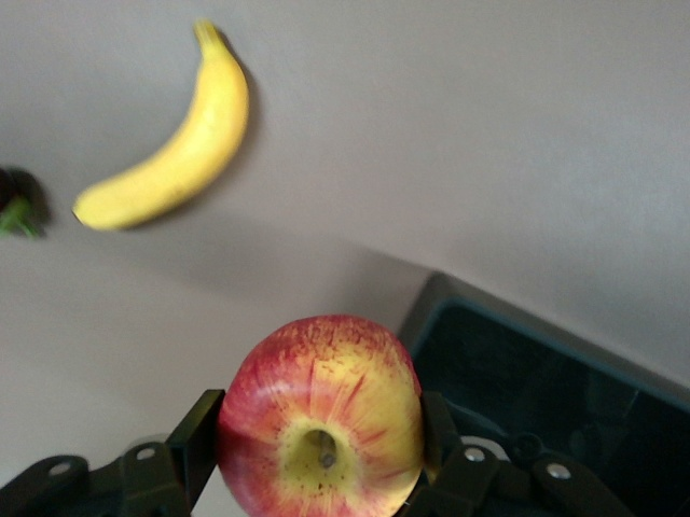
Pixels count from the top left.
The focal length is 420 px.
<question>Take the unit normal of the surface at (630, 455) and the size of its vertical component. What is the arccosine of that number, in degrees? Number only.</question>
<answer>1</answer>
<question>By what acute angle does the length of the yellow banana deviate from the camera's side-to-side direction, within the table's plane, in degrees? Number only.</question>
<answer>52</answer>
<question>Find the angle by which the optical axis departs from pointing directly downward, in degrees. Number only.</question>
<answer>14</answer>
